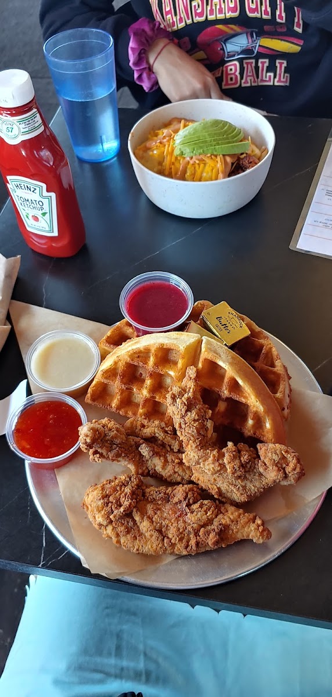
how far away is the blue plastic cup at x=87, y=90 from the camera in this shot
around 32.7 in
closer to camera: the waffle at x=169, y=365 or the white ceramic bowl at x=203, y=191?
the waffle
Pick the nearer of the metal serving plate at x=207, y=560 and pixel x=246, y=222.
the metal serving plate at x=207, y=560
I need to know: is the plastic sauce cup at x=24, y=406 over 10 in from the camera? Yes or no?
yes
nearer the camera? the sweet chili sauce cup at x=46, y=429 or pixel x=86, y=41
the sweet chili sauce cup at x=46, y=429
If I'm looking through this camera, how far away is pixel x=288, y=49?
around 37.6 in
